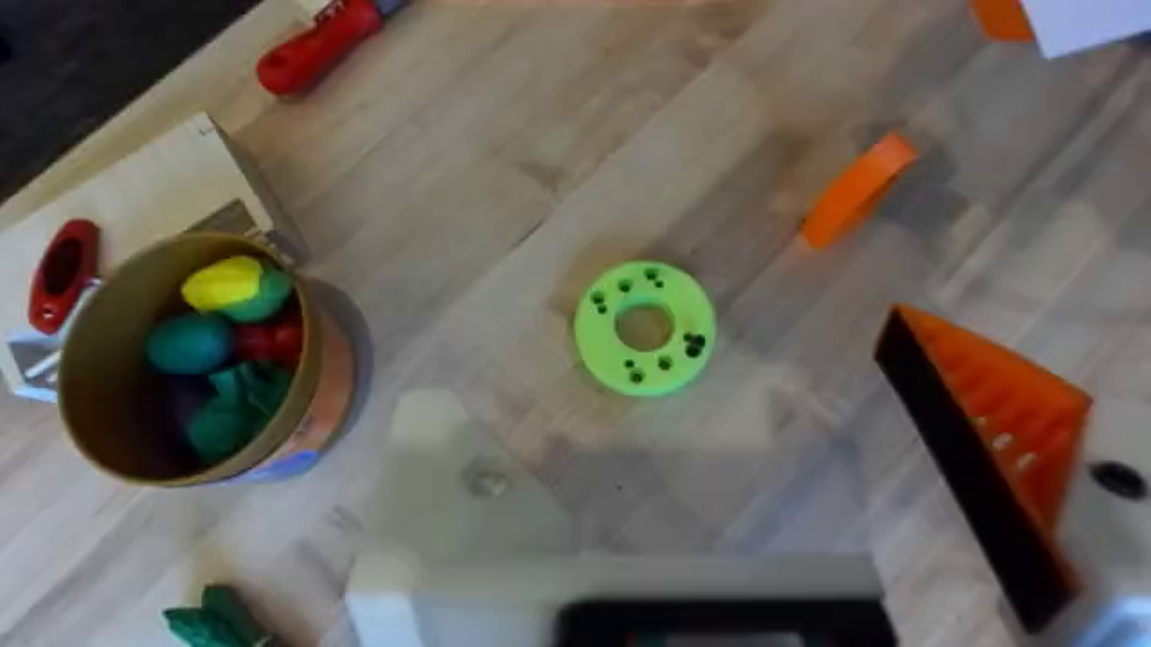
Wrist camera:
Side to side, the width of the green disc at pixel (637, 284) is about 0.09 m.
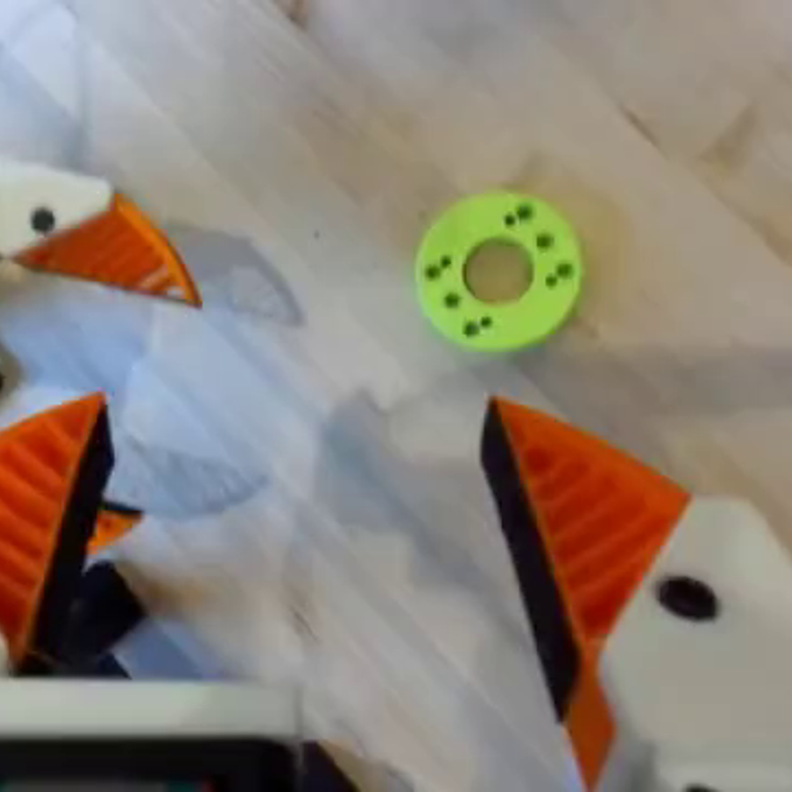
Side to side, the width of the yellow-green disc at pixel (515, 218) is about 0.09 m.
